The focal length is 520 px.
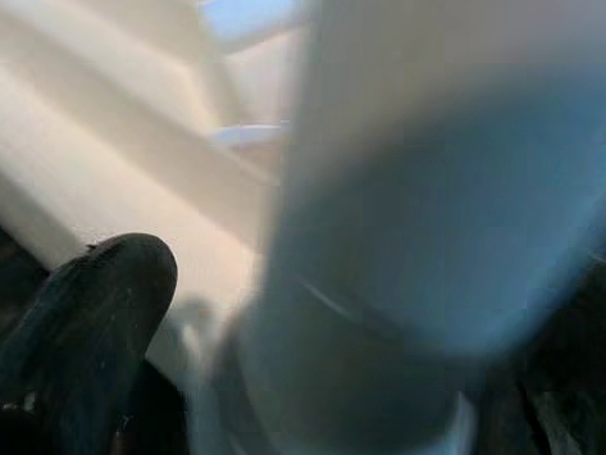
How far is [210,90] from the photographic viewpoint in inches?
7.08

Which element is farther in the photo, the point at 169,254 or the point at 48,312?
the point at 169,254

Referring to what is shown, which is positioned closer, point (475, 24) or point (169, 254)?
point (475, 24)

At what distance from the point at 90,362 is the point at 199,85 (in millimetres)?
133

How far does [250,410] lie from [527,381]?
42mm

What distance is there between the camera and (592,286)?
0.233ft

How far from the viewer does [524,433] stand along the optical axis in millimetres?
92

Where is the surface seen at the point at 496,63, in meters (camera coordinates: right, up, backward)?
(0.023, 0.020, -0.061)

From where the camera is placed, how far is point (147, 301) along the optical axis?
0.08 meters

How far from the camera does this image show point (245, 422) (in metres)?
0.08

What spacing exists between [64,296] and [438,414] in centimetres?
5.4

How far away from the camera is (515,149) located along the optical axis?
0.06 metres

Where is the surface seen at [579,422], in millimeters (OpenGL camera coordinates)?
(39, -27, -75)

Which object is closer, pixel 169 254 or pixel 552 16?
pixel 552 16

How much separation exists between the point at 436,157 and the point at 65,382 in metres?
0.05

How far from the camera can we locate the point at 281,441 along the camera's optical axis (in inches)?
2.93

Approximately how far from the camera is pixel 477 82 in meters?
0.06

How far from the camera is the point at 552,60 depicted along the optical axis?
6.1 centimetres

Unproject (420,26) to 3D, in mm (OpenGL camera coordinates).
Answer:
(15, 26, -66)
